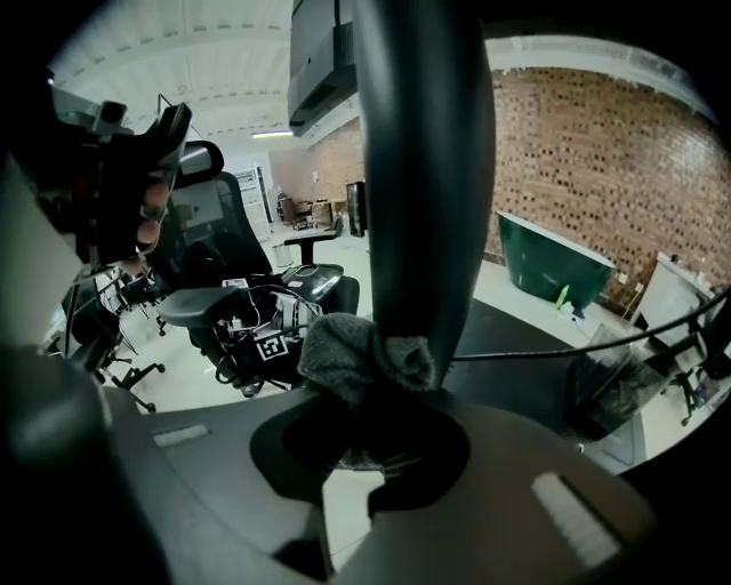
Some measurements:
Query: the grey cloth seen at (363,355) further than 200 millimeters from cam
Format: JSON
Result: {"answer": false}
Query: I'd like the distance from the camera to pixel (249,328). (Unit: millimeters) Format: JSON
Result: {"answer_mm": 359}
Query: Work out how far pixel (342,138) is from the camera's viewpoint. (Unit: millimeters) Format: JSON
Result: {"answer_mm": 2999}
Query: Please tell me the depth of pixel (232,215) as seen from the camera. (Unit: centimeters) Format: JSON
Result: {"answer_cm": 56.9}
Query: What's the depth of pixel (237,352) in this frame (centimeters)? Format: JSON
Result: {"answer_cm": 32.4}
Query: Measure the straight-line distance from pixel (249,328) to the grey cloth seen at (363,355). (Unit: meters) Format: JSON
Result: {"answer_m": 0.386}
